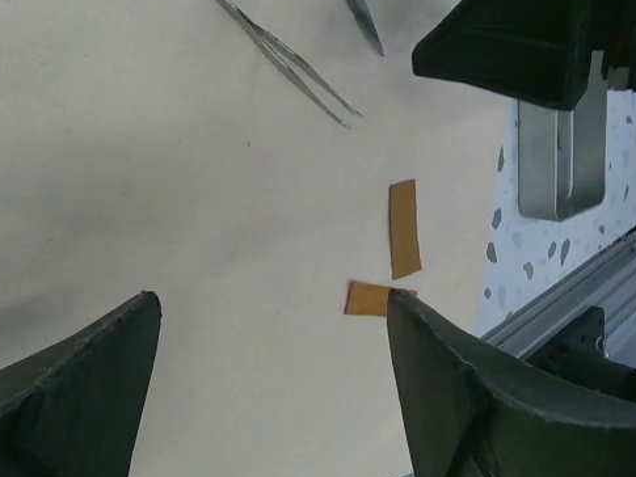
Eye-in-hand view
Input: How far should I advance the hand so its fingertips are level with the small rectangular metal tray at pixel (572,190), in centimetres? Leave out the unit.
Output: 23.0
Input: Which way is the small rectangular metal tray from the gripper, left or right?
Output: right
